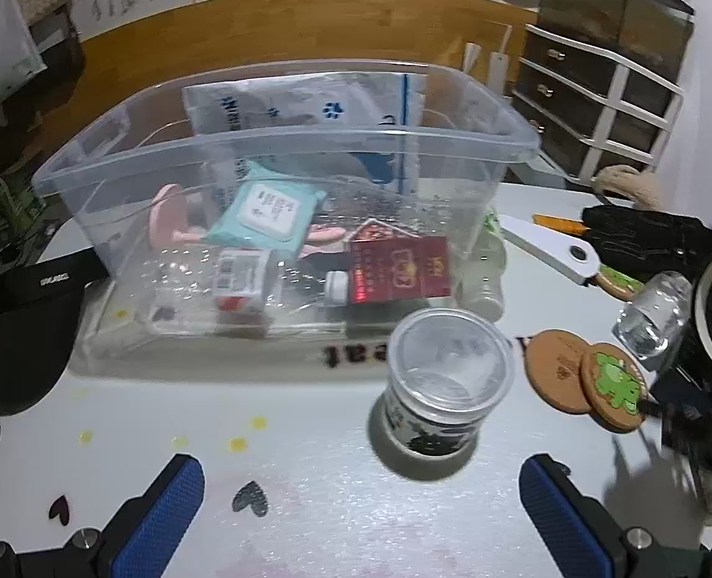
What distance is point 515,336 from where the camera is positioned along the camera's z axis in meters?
0.361

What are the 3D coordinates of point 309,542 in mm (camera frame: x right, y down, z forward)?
(-34, 178, 221)

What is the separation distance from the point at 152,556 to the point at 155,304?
0.318 metres

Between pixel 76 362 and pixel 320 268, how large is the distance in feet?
0.966

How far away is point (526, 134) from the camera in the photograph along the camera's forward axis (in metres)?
0.221

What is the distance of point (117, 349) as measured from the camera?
1.119ft

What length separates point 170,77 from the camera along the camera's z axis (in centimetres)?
89.0

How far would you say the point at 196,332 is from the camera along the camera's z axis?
1.169ft

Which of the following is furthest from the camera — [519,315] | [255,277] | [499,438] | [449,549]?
[519,315]

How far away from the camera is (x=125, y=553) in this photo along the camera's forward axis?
53 mm

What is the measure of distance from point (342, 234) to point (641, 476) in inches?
13.69

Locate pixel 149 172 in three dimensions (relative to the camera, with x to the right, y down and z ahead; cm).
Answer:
(-13.5, -8.2, 21.6)

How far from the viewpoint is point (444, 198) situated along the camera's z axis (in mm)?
256

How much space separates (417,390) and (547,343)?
0.656 ft

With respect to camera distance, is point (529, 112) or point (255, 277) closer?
point (255, 277)

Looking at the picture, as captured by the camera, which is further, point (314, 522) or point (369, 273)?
point (369, 273)

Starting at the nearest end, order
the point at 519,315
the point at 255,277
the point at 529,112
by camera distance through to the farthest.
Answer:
the point at 255,277
the point at 519,315
the point at 529,112

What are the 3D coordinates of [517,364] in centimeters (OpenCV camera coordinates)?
(15.7, 6.9, 33.7)

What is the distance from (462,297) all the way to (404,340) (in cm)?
11.9

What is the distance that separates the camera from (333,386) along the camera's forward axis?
317 millimetres

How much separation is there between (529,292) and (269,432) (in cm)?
32.1

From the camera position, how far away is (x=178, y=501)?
0.271 ft

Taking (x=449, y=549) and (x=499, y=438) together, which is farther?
(x=499, y=438)
